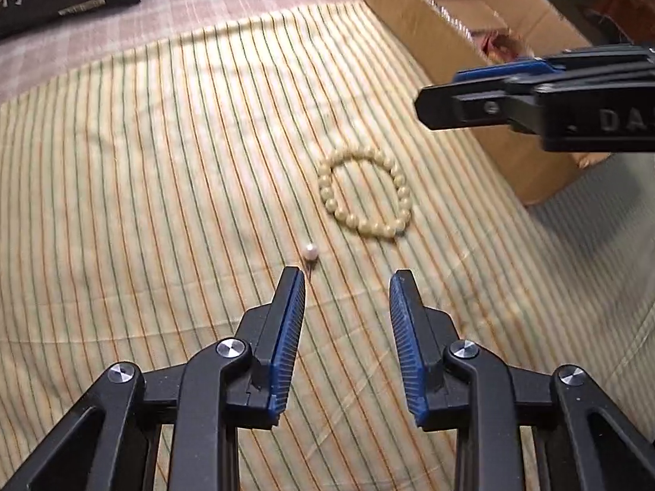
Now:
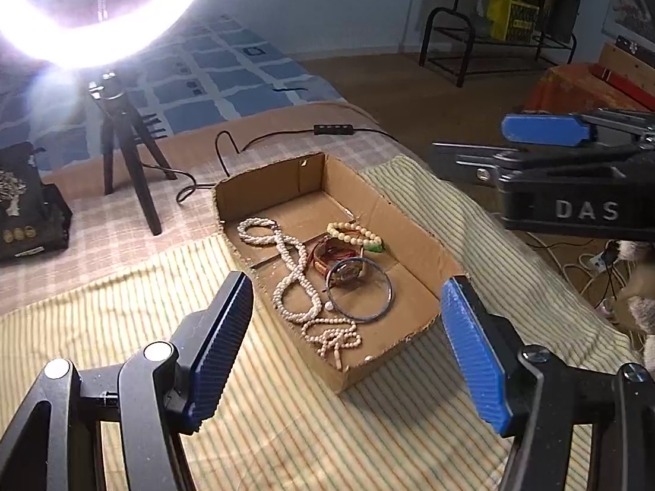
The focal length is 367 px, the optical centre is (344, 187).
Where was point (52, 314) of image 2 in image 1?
[114, 76]
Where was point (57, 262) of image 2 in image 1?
[123, 16]
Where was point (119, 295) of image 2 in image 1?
[228, 50]
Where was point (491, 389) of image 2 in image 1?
on the gripper
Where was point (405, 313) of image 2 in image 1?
hidden
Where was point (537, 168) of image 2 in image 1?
moved
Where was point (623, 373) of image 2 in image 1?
on the gripper
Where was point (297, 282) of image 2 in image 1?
hidden
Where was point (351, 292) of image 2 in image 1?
hidden
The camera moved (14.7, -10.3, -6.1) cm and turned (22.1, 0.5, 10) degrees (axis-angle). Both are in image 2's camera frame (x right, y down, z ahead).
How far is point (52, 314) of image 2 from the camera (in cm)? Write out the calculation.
Same point in image 1: (114, 76)
Lens distortion: too large to triangulate
Depth ≈ 29.0 cm
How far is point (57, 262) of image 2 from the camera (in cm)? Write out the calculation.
Same point in image 1: (123, 16)
Lens distortion: too large to triangulate
Depth ≈ 34.6 cm
